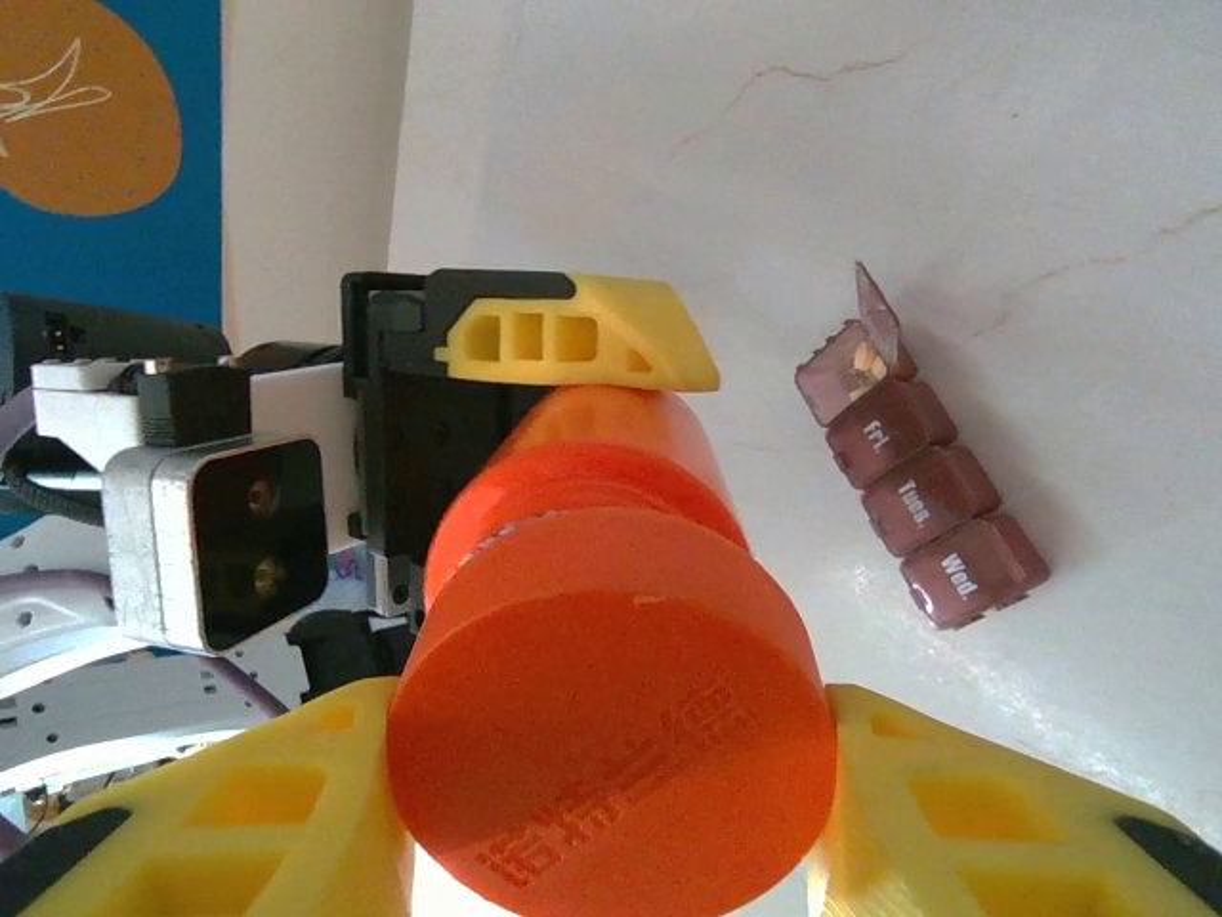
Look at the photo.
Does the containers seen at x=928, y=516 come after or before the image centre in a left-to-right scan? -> after
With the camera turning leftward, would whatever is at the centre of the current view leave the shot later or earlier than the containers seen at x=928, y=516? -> later
